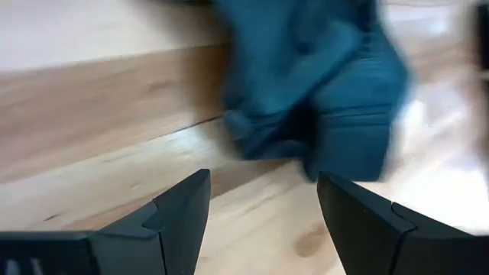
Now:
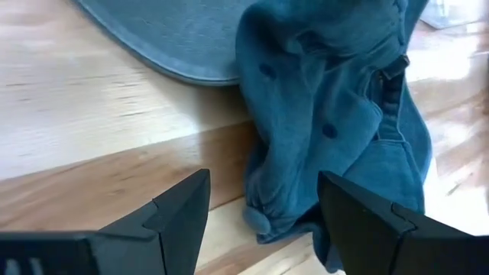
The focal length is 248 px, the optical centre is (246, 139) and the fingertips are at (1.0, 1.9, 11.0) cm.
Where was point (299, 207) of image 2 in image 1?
[276, 104]
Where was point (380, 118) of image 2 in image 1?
[356, 33]
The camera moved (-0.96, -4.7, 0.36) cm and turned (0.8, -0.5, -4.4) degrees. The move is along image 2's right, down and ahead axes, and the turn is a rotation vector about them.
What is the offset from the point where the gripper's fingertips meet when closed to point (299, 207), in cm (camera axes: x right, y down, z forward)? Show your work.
In image 1: (276, 104)
Lens distortion: small
With the camera's turn undone = (276, 104) rotated by (-0.8, 0.5, 4.4) degrees = (281, 110)
Shift in y = 110 - 207 = -97 px
Pixels from centre = 110 - 139 = -29 px
Depth = (focal length * move down - pixels from centre * move ahead) / shift = (248 * (-4.7) - (-29) * 0.36) / (-97) = (-1165.6 - (-10.44)) / (-97) = -1155.16 / (-97) = 11.9 cm
Right of the camera = (x - centre x) * depth / focal length = (299 - 246) * 11.9 / 248 = 2.5 cm
Down from the camera = (y - centre y) * depth / focal length = (207 - 139) * 11.9 / 248 = 3.3 cm
From the fingertips = (right, down, depth) - fingertips = (2.5, 3.3, 11.9) - (1.0, 1.9, 11.0) = (1.5, 1.4, 0.9) cm
Would the fingertips close on that exact spot? maybe
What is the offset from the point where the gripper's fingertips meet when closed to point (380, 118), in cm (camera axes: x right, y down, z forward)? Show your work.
In image 1: (356, 33)
Lens distortion: small
With the camera's turn undone = (356, 33) rotated by (-0.8, 0.5, 4.4) degrees = (366, 45)
Shift in y = 45 - 118 = -73 px
Pixels from centre = 45 - 139 = -94 px
Depth = (focal length * move down - pixels from centre * move ahead) / shift = (248 * (-4.7) - (-94) * 0.36) / (-73) = (-1165.6 - (-33.84)) / (-73) = -1131.76 / (-73) = 15.5 cm
Right of the camera = (x - centre x) * depth / focal length = (380 - 246) * 15.5 / 248 = 8.4 cm
Down from the camera = (y - centre y) * depth / focal length = (118 - 139) * 15.5 / 248 = -1.3 cm
From the fingertips = (right, down, depth) - fingertips = (8.4, -1.3, 15.5) - (1.0, 1.9, 11.0) = (7.4, -3.2, 4.5) cm
Would the fingertips close on that exact spot? no
